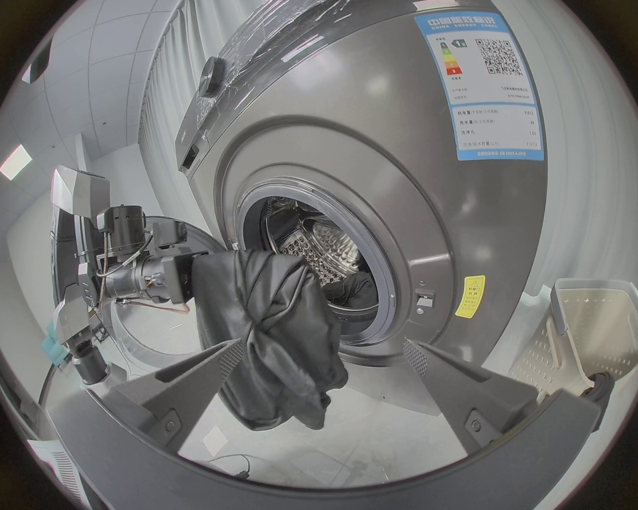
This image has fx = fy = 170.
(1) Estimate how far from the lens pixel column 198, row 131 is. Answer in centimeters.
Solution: 21.2 cm.
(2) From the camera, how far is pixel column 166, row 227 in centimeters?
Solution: 16.5 cm.
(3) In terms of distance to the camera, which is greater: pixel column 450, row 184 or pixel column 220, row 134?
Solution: Pixel column 220, row 134.
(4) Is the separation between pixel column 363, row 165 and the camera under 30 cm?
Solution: Yes.
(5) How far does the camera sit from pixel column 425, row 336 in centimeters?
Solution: 19.5 cm.
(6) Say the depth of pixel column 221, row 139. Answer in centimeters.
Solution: 20.3 cm.
